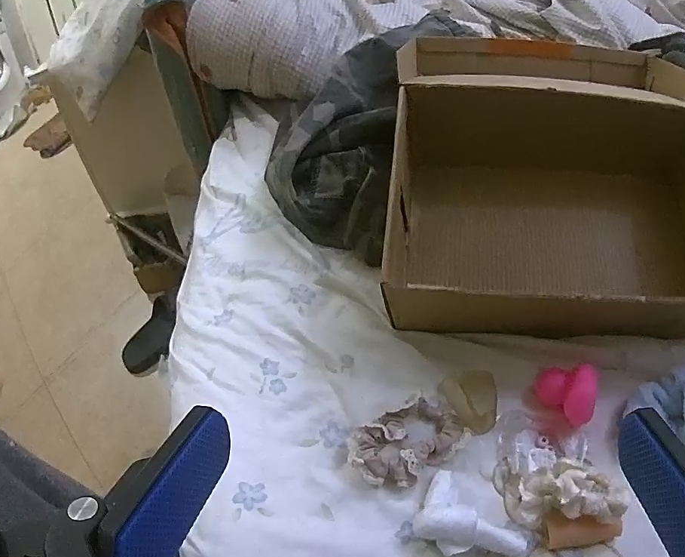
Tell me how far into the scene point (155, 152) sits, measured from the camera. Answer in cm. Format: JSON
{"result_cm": 93.9}
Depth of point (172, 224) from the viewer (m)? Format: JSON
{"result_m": 1.057}
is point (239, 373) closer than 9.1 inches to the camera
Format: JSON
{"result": false}
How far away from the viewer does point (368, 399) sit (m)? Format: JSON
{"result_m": 0.335}
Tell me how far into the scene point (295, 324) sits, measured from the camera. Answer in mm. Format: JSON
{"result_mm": 386}
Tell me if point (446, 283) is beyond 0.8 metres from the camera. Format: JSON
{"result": false}
